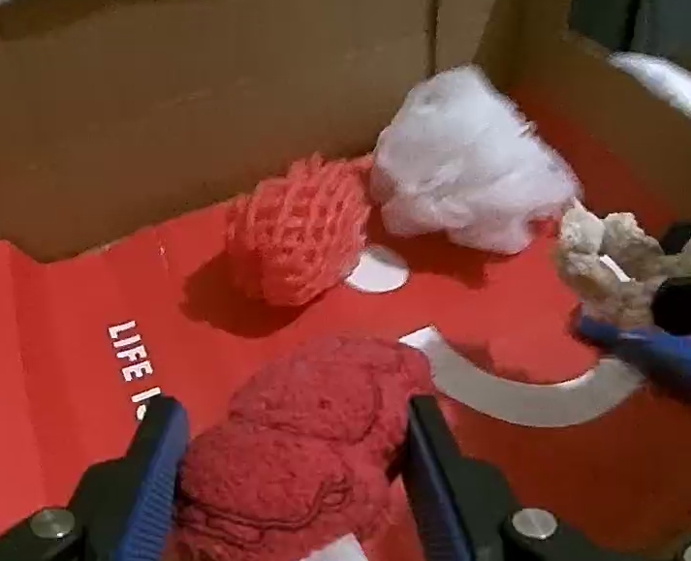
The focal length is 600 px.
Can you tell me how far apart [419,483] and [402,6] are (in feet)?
0.83

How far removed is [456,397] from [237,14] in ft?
0.62

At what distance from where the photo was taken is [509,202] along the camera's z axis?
0.844ft

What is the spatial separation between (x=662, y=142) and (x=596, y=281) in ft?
0.49

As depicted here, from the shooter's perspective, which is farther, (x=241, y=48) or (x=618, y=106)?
(x=618, y=106)

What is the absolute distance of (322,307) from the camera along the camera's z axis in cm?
26.5

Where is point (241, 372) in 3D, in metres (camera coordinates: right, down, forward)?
(-0.043, 0.038, 0.242)

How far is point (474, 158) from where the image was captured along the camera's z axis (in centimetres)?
25.6

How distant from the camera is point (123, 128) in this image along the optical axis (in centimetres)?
25.3

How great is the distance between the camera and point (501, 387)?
9.41 inches

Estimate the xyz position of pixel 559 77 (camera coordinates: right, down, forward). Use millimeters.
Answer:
(129, -118, 321)

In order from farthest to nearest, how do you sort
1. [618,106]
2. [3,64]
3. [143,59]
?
[618,106]
[143,59]
[3,64]

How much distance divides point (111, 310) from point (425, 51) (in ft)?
0.70

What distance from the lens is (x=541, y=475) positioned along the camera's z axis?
21.2 centimetres

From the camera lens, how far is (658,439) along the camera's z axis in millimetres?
220

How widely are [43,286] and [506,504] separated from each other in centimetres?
25.0

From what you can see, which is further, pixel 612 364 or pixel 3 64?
pixel 612 364

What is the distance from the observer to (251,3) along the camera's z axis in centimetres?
24.4

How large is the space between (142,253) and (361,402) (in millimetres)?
209

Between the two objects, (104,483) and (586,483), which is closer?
(104,483)

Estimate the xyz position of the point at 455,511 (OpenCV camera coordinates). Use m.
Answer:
(0.017, 0.035, 0.085)

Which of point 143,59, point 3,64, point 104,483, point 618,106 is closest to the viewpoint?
point 104,483

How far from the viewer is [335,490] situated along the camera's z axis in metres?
0.09
